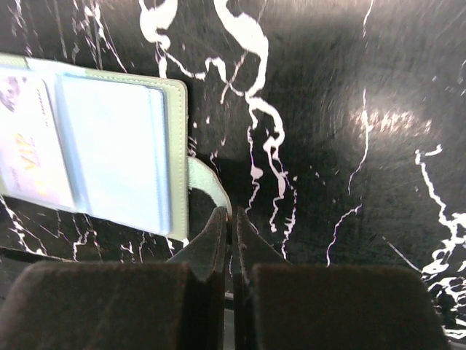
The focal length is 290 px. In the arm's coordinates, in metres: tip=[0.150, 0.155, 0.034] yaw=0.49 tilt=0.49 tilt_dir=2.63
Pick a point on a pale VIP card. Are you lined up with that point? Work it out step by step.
Pale VIP card: at (33, 169)
Going straight down, the gripper lands at: (242, 193)
Gap right in the image ≈ -0.148 m
Gap up in the image ≈ 0.002 m
Image right, in the arm's axes = (cos(yaw), sin(yaw)) = (cos(0.49), sin(0.49)) = (0.882, 0.471)
Image up, in the arm's axes = (-sin(yaw), cos(yaw)) = (-0.471, 0.882)
Move = gap right * image right + gap up * image up = -0.148 * (0.882, 0.471) + 0.002 * (-0.471, 0.882) = (-0.131, -0.068) m
Target = tip + move = (0.150, 0.155) + (-0.131, -0.068) = (0.019, 0.087) m
Length of the move = sqrt((-0.131)^2 + (-0.068)^2) = 0.148 m
Lined up (within 0.02 m)? 0.148 >= 0.02, so no
